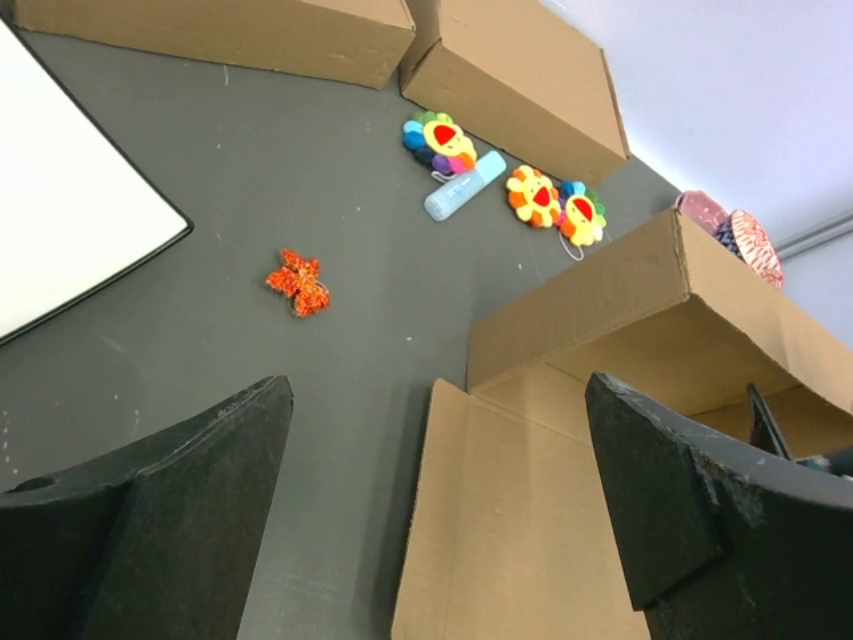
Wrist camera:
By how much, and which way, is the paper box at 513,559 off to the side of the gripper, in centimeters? right 5.4 centimeters
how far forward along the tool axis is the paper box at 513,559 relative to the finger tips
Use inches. 0.9 inches
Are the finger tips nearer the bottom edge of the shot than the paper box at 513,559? no
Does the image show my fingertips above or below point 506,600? above
